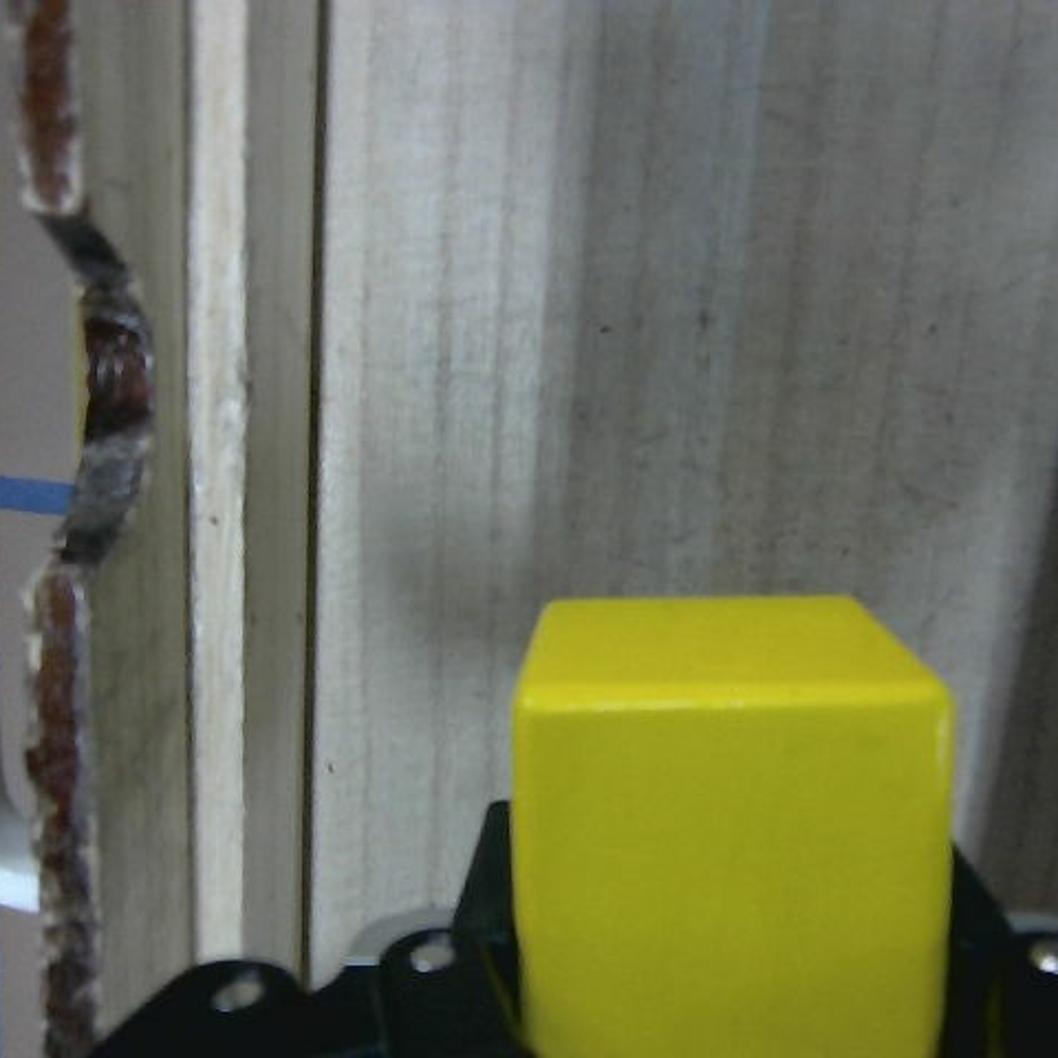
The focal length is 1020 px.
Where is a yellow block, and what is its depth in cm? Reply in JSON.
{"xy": [732, 805], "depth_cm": 10.9}
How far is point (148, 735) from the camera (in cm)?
14.5
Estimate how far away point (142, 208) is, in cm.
12.8
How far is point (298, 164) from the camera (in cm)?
16.5
